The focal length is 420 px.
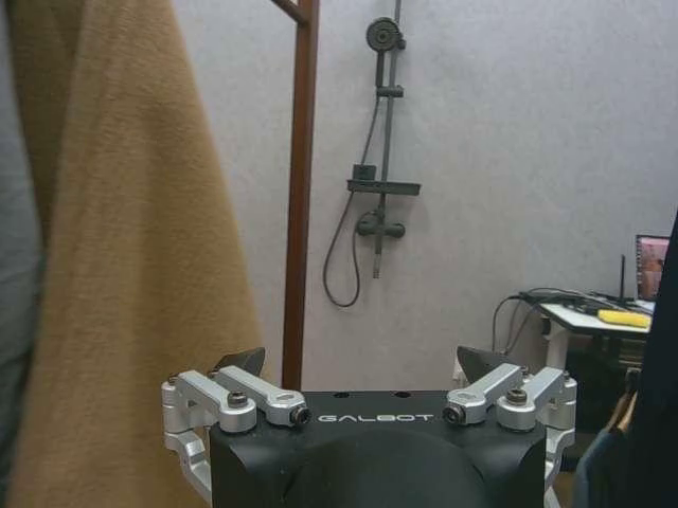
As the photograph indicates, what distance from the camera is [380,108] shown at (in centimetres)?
165.3

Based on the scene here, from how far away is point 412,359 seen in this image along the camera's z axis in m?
1.760

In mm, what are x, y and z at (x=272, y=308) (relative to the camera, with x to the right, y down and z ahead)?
(-286, 207, 1757)

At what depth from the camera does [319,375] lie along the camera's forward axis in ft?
5.944

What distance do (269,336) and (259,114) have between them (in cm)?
91.6

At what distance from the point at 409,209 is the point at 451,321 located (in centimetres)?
49.5

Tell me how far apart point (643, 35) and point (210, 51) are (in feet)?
5.472

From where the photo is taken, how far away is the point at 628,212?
1.606 metres

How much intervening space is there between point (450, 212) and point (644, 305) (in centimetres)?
72.9

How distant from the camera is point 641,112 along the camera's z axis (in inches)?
61.55

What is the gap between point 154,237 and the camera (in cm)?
23.5

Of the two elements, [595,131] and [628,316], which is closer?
[628,316]

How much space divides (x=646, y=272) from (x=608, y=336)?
42.2cm

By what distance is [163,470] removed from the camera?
0.241 metres

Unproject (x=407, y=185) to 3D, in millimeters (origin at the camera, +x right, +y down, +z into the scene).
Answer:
(247, -274, 1561)

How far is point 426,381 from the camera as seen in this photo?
176.1 centimetres

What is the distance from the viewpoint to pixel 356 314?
176.6 centimetres

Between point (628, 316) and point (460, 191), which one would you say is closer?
point (628, 316)

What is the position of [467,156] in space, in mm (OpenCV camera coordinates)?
(501, -408, 1650)

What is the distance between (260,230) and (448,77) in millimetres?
974
